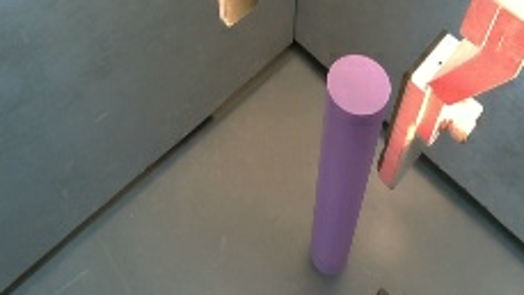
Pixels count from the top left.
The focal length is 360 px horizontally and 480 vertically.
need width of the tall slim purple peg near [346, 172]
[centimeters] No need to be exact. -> 3 cm
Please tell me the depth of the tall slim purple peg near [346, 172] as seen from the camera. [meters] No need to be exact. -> 0.20 m
